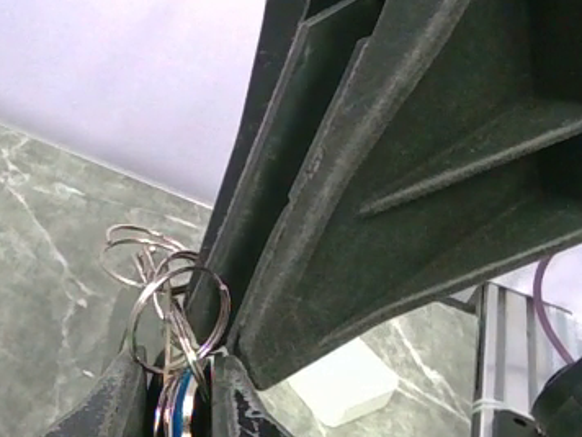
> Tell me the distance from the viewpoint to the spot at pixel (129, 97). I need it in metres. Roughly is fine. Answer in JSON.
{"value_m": 0.74}
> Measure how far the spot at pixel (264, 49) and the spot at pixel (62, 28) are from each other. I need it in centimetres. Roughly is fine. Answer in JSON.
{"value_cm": 64}
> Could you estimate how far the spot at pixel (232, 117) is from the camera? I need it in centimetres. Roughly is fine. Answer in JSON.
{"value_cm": 72}
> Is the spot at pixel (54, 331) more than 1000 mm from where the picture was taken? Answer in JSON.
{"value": false}
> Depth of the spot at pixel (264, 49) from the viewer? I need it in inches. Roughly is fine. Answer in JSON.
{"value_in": 6}
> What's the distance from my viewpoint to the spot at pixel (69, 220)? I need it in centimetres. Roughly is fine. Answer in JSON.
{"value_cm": 62}
